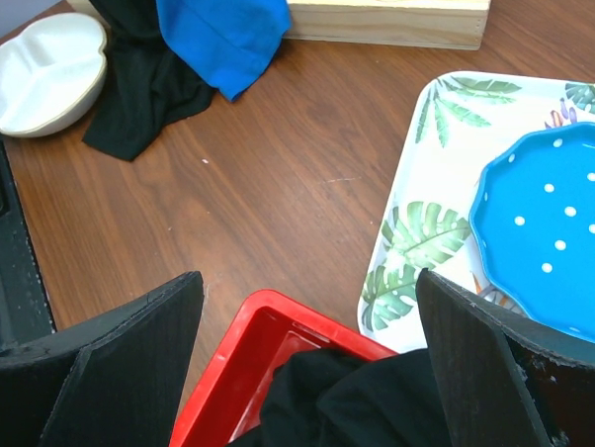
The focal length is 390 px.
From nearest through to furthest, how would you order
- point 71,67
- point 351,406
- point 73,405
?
point 73,405
point 351,406
point 71,67

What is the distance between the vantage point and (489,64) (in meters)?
0.417

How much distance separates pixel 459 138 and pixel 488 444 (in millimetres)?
348

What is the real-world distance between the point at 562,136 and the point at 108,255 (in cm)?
47.2

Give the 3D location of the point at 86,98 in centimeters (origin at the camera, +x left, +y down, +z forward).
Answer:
(26.7, -15.8, 50.2)

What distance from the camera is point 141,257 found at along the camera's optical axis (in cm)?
42.4

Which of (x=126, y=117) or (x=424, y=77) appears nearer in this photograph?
(x=424, y=77)

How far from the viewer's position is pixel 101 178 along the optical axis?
1.587 ft

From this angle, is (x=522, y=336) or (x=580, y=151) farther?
(x=580, y=151)

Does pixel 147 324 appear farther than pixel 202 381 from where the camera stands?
No

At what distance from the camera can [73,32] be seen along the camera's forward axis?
1.855 feet

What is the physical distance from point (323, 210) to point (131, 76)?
0.990ft

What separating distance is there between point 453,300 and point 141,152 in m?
0.456

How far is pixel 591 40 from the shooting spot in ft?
1.312

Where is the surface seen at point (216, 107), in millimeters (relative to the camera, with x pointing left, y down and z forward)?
(99, -143, 485)

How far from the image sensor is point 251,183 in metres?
0.428

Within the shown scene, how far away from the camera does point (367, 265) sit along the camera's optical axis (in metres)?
0.362

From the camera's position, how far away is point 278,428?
0.913 ft

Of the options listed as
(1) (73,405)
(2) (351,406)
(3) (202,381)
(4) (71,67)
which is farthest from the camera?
(4) (71,67)

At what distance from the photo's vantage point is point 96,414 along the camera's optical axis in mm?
77

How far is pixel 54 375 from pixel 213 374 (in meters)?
0.228

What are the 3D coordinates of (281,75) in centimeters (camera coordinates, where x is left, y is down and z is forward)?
(2.0, -18.1, 48.1)

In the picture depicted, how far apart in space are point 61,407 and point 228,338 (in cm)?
22.4
